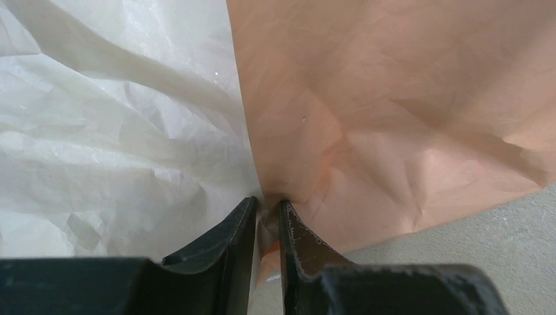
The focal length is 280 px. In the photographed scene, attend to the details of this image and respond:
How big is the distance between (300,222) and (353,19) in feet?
0.30

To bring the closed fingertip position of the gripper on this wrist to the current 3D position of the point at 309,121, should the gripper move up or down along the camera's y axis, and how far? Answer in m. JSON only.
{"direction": "up", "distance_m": 0.042}

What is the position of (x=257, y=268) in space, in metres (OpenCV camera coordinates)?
(-0.013, 0.060, 0.154)

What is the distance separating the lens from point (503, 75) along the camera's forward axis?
116mm

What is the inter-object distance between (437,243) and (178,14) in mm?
174

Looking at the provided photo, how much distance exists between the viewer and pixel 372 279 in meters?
0.03

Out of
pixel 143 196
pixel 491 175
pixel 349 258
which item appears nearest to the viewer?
pixel 491 175

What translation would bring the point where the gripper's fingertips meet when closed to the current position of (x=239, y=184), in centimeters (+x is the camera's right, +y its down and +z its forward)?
(-1.5, -1.1, 0.5)

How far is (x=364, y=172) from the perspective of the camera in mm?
135

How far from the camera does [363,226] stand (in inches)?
5.42

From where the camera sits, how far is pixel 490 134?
11.9cm

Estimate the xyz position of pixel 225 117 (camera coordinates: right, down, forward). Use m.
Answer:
(-0.030, -0.022, 0.150)

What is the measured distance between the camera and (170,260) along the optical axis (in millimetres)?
71

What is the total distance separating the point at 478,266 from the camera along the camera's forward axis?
12.9cm

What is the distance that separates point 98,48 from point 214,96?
76 millimetres

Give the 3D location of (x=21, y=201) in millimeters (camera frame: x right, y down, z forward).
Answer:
(-168, 27, 181)

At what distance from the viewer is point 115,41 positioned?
0.518 ft

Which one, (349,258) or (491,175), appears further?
(349,258)

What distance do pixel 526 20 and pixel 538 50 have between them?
13 millimetres

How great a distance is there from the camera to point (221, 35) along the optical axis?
145 millimetres

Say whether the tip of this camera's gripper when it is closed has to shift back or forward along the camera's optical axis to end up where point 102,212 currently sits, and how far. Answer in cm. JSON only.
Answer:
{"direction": "forward", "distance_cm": 2.8}

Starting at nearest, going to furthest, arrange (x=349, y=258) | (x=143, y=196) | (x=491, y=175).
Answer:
(x=491, y=175), (x=349, y=258), (x=143, y=196)

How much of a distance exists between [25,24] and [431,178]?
234mm

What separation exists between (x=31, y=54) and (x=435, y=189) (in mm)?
232

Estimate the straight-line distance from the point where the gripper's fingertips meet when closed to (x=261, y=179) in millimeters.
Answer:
14

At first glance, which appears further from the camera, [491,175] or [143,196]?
[143,196]

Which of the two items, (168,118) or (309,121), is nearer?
(309,121)
